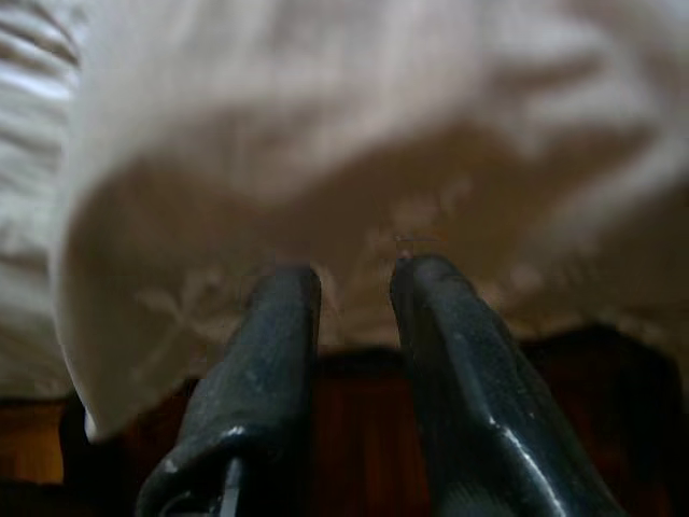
From the camera, how far is the spot at pixel column 517, row 133?
1: 253 mm
2: 443 mm
3: 144 mm
3
For the log: distance between the spot at pixel column 45, row 166 and the spot at pixel column 243, row 219?
1: 102 mm
2: 167 mm
3: 62 mm
2
Tell me how far into the scene the spot at pixel column 309, row 80 sits, measured from the camera.
1: 66 mm
2: 140 mm
3: 296 mm
2
Report the depth value at the spot at pixel column 92, row 397.
1: 220 mm
2: 138 mm
3: 86 mm
4: 54 mm
1
Find the depth of the spot at pixel column 361, row 101.
1: 96 mm
2: 140 mm
2
which is deeper the spot at pixel column 45, row 166 or the spot at pixel column 263, row 222
1: the spot at pixel column 45, row 166
2: the spot at pixel column 263, row 222
1
Would you say the spot at pixel column 243, row 219 sits under 100 mm away from the camera?
1: No
2: Yes
1
how far the spot at pixel column 361, row 101 from the spot at pixel column 517, row 133
1: 54 mm
2: 31 mm
1
